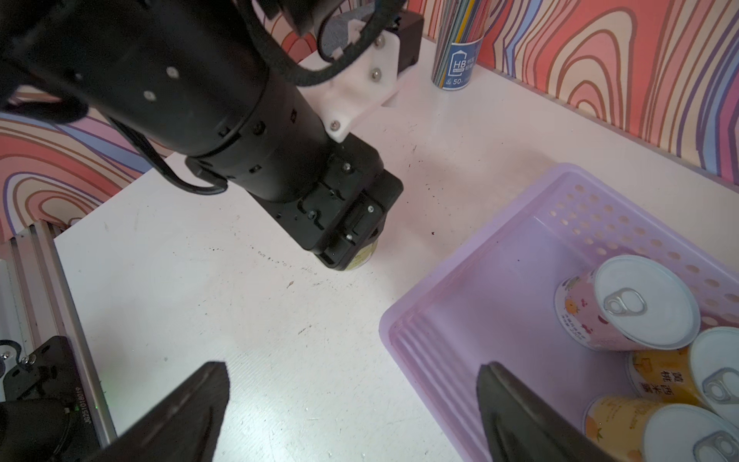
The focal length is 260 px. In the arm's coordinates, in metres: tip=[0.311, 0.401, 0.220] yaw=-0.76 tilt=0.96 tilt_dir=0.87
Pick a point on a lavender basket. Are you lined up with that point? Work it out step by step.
Lavender basket: at (473, 316)
Spot straight below the gripper: (374, 378)
Offset right in the image ~ 0.113 m
Offset up in the image ~ 0.058 m
Image right, in the arm's axes = (cos(yaw), sin(yaw)) = (cos(-0.76), sin(-0.76)) = (0.725, -0.689)
Image up, in the arm's axes = (-sin(yaw), cos(yaw)) = (0.689, 0.725)
Move = offset right * image right + offset up * image up = 0.113 * (0.725, -0.689) + 0.058 * (0.689, 0.725) = (0.122, -0.036) m
New position = tip + move = (0.311, 0.401) + (0.122, -0.036) = (0.433, 0.365) m
Length of the move = sqrt(0.122**2 + (-0.036)**2) = 0.127 m
Lined up (within 0.02 m)? 0.127 >= 0.02, so no
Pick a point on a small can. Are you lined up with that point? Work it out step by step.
Small can: at (624, 307)
Spot straight below the gripper: (374, 378)
Offset right in the image ~ 0.223 m
Offset up in the image ~ 0.053 m
Image right, in the arm's axes = (cos(yaw), sin(yaw)) = (cos(-0.76), sin(-0.76)) = (0.725, -0.689)
Image up, in the arm's axes = (-sin(yaw), cos(yaw)) = (0.689, 0.725)
Move = offset right * image right + offset up * image up = 0.223 * (0.725, -0.689) + 0.053 * (0.689, 0.725) = (0.198, -0.115) m
New position = tip + move = (0.311, 0.401) + (0.198, -0.115) = (0.509, 0.286) m
Length of the move = sqrt(0.198**2 + (-0.115)**2) = 0.229 m
Lined up (within 0.02 m)? 0.229 >= 0.02, so no
